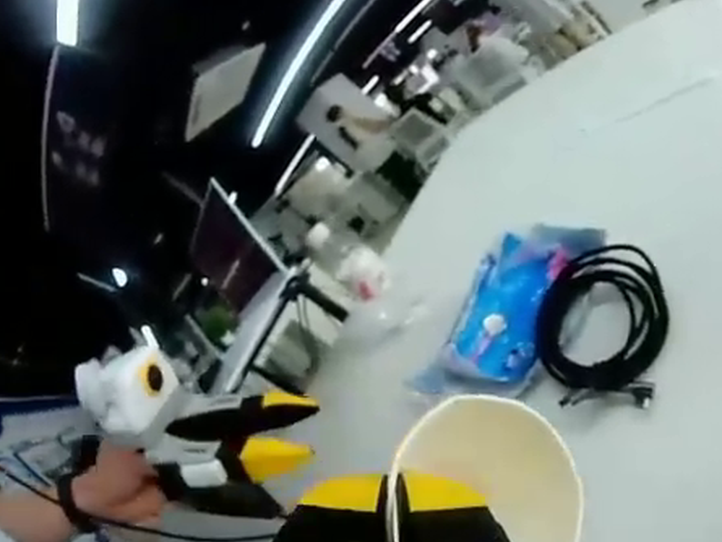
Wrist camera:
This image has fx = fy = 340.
Q1. In this picture, how far from the camera is the spot at (x=625, y=438)? In mm, please. Format: JSON
A1. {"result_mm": 132}

Q2. What's the range from the camera to the spot at (x=104, y=180)? In mm, please. Format: JSON
A2. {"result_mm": 2457}

Q3. Report the point-to-point distance between the spot at (x=625, y=438) and the spot at (x=249, y=44). In mm, please. Format: JSON
A3. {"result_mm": 3573}

Q4. Distance of the spot at (x=440, y=391) from the lens? In mm, please. Format: JSON
A4. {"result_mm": 277}

Q5. What's the distance from my viewpoint to the spot at (x=249, y=44)? In mm, please. Format: JSON
A5. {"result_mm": 2617}

Q6. Tell me if the spot at (x=242, y=59) is beyond 5000 millimetres from the camera. Format: JSON
A6. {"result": false}

Q7. Pick the farther one: the spot at (x=675, y=372) or the spot at (x=557, y=364). Format: JSON
A7. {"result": "spot at (x=557, y=364)"}

